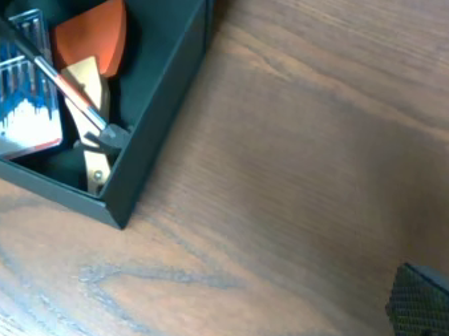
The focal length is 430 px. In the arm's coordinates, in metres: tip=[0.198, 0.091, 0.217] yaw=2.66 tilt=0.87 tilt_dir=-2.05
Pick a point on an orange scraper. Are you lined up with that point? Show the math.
Orange scraper: pixel (88, 36)
Spot straight below the gripper: (181, 332)
Error right in the image ≈ -0.081 m
Error up in the image ≈ 0.226 m
Image right, in the arm's axes = (cos(yaw), sin(yaw)) = (cos(2.66), sin(2.66)) = (-0.886, 0.463)
Image up, in the arm's axes = (-sin(yaw), cos(yaw)) = (-0.463, -0.886)
Move = error right · image right + error up · image up = -0.081 · (-0.886, 0.463) + 0.226 · (-0.463, -0.886) = (-0.033, -0.238) m
New position = tip + move = (0.198, 0.091) + (-0.033, -0.238) = (0.165, -0.147) m
Length of the move = √((-0.033)² + (-0.238)²) = 0.240 m
Lined up (within 0.02 m)? 0.240 ≥ 0.02, so no
